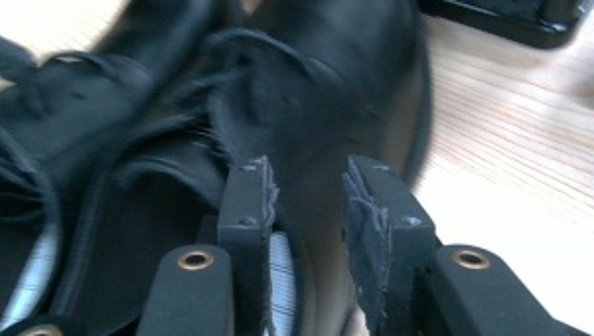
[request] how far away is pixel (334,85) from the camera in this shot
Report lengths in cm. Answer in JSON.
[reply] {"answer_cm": 16.1}
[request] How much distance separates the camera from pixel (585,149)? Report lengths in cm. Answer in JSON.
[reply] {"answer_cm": 19.5}
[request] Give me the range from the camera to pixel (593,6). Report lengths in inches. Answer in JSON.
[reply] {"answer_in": 8.8}
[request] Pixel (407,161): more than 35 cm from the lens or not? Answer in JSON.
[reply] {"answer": false}
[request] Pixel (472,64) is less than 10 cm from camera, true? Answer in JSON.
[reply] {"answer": false}
